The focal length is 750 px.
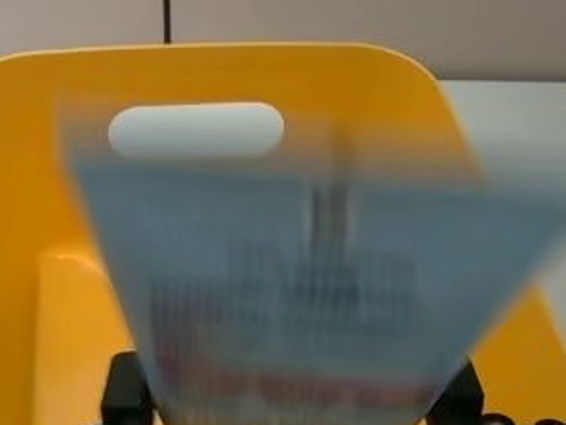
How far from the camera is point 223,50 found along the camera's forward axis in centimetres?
32.8

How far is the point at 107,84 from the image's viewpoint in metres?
0.33

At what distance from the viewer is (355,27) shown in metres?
0.51

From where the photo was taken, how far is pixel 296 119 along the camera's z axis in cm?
35.9

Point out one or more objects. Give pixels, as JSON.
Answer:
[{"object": "tube", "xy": [300, 296]}]

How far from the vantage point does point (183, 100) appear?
340 millimetres

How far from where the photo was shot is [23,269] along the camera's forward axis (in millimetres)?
362

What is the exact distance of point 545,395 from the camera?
231 mm

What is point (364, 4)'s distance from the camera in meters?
0.50
